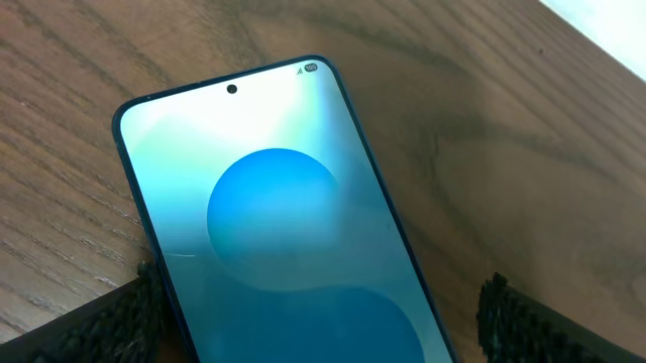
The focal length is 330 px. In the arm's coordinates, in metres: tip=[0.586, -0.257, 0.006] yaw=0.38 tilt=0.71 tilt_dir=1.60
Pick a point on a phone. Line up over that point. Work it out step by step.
Phone: at (294, 222)
Where the gripper would land: (313, 292)
Gap right in the image ≈ -0.007 m
Gap up in the image ≈ 0.023 m
Image right, in the arm's axes = (cos(yaw), sin(yaw)) = (cos(0.38), sin(0.38)) = (0.929, 0.371)
Image up, in the arm's axes = (-sin(yaw), cos(yaw)) = (-0.371, 0.929)
Move = gap right × image right + gap up × image up = -0.007 × (0.929, 0.371) + 0.023 × (-0.371, 0.929) = (-0.015, 0.019) m
Goal = tip + move = (0.586, -0.257) + (-0.015, 0.019) = (0.571, -0.238) m
Distance to move = √((-0.015)² + 0.019²) = 0.024 m
Lined up before the move (within 0.02 m)? 0.024 ≥ 0.02, so no
